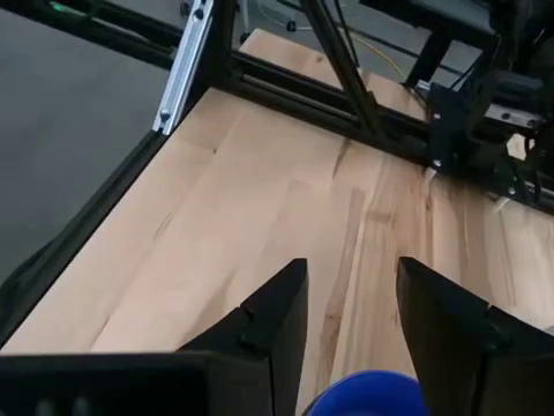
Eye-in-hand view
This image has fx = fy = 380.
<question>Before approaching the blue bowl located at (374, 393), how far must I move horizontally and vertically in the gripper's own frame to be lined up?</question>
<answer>In the gripper's own frame, pointing the fingers straight at the blue bowl located at (374, 393) calls for a shift of 2.6 cm to the right and 14.6 cm down.</answer>
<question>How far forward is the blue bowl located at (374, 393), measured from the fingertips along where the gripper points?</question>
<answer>The along-axis distance from the fingertips to the blue bowl located at (374, 393) works out to 9.2 cm.</answer>
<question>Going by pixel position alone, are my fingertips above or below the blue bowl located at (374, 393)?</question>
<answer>The fingertips appear above the blue bowl located at (374, 393) in the photo.</answer>
